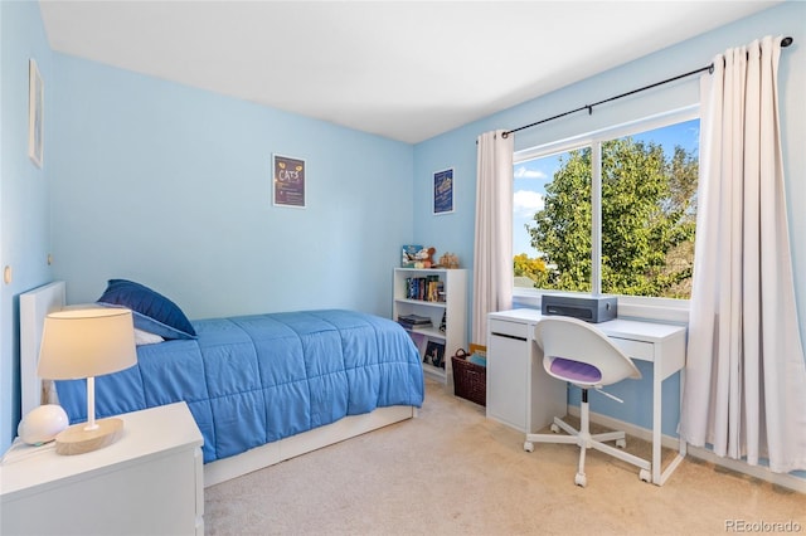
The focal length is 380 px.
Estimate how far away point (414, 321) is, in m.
3.996
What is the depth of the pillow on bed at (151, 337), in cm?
197.3
